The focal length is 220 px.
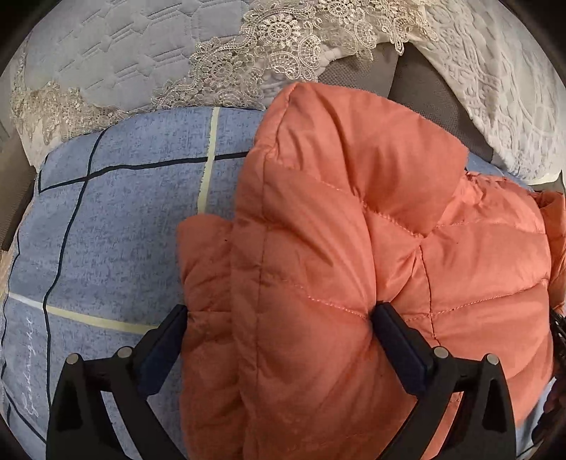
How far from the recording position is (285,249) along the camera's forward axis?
3.50 inches

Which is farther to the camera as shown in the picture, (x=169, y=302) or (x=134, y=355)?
(x=169, y=302)

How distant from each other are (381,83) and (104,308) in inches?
15.07

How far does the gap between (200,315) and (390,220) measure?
0.351ft

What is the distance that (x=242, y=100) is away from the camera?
21.0cm

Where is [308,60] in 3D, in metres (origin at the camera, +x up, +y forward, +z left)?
(0.187, 0.167, -0.031)

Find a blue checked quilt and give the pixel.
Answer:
(117, 226)

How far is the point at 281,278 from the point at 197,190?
0.122m

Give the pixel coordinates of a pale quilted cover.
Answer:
[117, 46]

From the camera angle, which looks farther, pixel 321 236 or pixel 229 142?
pixel 229 142

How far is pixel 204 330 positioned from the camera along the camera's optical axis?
95 mm

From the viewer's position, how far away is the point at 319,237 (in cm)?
8.6

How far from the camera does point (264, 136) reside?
9.4cm

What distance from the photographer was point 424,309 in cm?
10.2

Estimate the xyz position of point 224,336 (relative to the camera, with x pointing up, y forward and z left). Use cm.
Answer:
(-4.6, 9.5, 2.6)

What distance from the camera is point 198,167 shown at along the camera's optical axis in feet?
0.595

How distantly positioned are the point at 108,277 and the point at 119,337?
0.048 m

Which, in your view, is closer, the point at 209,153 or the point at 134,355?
the point at 134,355

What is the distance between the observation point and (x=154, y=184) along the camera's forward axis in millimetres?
170
